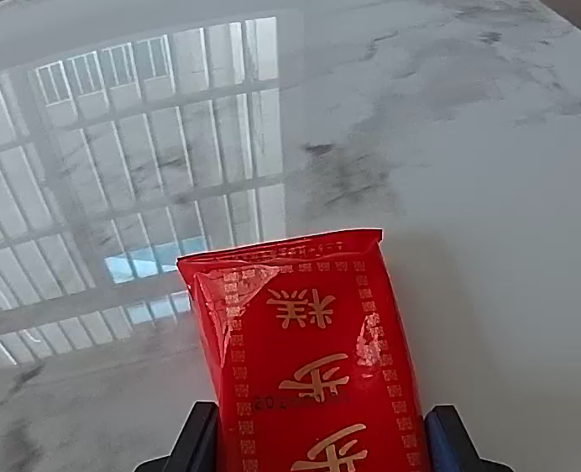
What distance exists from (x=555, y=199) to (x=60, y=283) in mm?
185

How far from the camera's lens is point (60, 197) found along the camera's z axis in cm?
19.5

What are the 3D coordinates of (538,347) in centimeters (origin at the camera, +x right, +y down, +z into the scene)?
(7.3, 3.2, 13.7)

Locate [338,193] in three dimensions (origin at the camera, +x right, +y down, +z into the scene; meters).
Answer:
(0.017, -0.015, 0.187)

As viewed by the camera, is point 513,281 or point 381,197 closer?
point 513,281

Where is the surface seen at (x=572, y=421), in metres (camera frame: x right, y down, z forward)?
(0.077, 0.050, 0.120)

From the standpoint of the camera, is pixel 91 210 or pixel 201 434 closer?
pixel 201 434

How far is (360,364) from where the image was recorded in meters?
0.12

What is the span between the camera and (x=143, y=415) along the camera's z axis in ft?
0.42

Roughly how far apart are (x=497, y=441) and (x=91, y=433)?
0.354ft

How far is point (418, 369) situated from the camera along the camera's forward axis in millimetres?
135

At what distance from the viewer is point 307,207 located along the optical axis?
18.2 cm

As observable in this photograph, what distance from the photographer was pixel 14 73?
0.29 metres

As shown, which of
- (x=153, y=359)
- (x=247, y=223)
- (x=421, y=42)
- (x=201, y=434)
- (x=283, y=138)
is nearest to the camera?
(x=201, y=434)

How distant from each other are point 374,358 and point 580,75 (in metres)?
0.24

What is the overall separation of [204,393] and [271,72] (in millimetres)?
177

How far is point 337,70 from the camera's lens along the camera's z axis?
10.04 inches

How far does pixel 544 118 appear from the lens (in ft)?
0.74

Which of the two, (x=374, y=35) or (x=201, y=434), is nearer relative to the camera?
(x=201, y=434)

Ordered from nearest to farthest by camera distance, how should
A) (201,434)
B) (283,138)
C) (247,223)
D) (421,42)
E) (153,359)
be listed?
1. (201,434)
2. (153,359)
3. (247,223)
4. (283,138)
5. (421,42)

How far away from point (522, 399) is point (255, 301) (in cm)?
7.8

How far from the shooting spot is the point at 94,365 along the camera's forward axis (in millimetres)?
139

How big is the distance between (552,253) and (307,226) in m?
0.09
